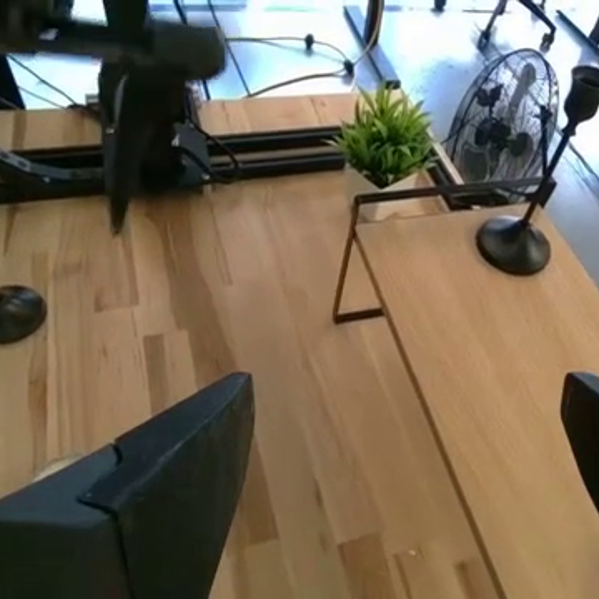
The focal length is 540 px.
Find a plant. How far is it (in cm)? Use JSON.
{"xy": [385, 142], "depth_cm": 61.3}
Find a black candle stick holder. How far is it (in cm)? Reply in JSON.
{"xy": [9, 310], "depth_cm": 52.2}
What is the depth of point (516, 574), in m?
0.323
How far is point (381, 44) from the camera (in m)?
2.723
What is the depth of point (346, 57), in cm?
259.0
